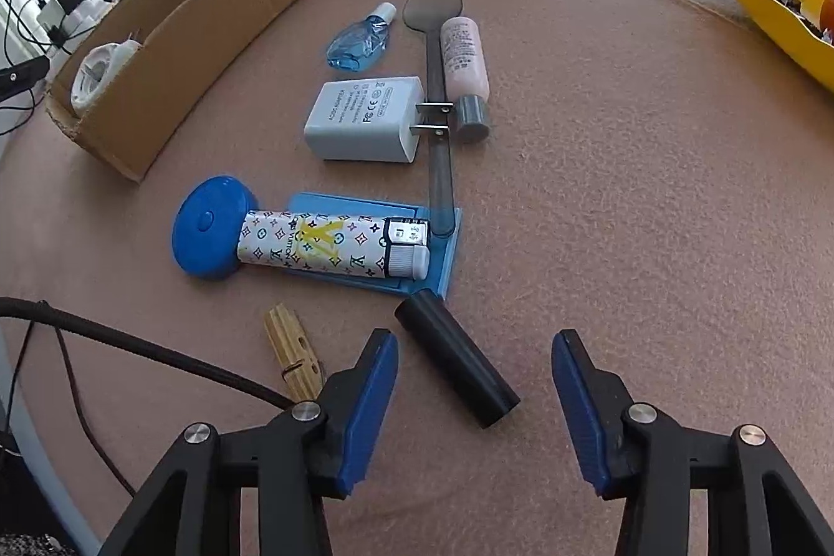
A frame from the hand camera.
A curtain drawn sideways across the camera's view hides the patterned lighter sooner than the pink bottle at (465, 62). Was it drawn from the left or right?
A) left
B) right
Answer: A
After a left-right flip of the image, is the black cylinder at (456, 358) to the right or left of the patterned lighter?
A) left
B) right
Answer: A
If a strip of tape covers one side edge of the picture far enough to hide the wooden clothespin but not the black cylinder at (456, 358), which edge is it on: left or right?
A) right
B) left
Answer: B
